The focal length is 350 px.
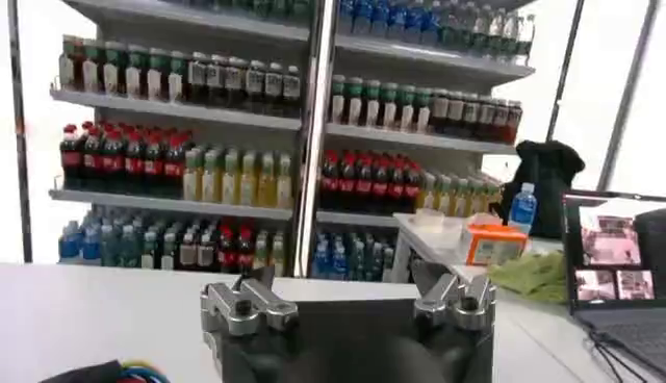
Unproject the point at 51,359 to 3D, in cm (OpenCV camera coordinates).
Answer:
(-33.0, 18.6, 39.4)

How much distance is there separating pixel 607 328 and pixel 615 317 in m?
0.068

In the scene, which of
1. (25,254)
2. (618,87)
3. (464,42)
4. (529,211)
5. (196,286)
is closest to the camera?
(196,286)

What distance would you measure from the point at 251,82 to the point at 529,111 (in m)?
1.582

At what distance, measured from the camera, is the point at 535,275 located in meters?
0.730

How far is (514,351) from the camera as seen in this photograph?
1.726ft

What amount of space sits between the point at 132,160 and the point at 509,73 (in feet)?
5.167

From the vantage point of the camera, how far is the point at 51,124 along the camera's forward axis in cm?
178.0

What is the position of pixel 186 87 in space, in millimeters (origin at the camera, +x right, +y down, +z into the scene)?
(-577, -421, 1313)

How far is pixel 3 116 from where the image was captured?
5.724 ft

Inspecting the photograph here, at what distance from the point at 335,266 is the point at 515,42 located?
1.220 m

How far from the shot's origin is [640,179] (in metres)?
2.201

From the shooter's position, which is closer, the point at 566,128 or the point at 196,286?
the point at 196,286

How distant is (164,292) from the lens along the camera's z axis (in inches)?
22.06

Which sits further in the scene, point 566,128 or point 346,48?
point 566,128

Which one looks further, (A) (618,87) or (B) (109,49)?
(A) (618,87)

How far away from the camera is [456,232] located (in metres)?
1.141

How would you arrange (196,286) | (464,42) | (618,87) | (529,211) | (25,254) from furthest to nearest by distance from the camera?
(618,87), (464,42), (25,254), (529,211), (196,286)

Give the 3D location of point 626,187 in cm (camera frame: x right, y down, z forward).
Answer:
(190.6, -6.6, 223.9)

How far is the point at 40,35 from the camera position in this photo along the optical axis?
168.5 cm

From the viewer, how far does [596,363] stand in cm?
52.0

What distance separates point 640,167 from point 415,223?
1981 mm

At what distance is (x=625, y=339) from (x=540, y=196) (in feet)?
2.419
